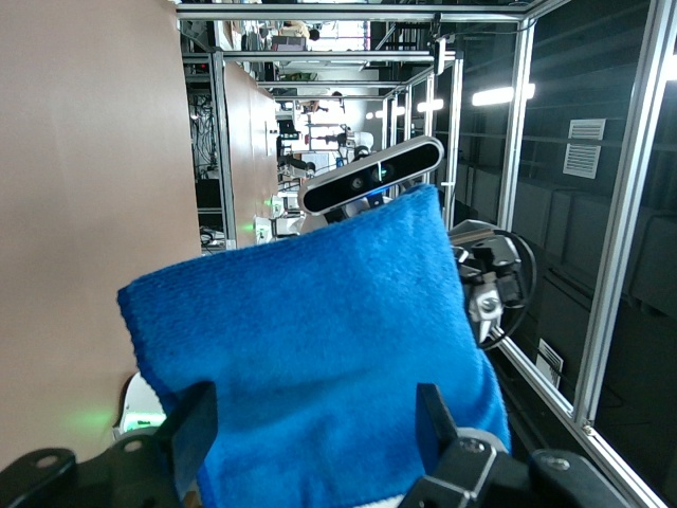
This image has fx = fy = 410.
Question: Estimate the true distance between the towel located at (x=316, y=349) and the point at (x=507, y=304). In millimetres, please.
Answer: 152

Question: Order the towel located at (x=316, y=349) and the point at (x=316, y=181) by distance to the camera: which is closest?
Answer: towel located at (x=316, y=349)

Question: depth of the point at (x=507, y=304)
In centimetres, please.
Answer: 26.0

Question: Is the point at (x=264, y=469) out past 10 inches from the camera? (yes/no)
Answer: No.

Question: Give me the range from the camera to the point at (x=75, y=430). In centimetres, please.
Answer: 71.8

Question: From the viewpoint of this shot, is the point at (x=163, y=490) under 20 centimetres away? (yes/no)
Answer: Yes.

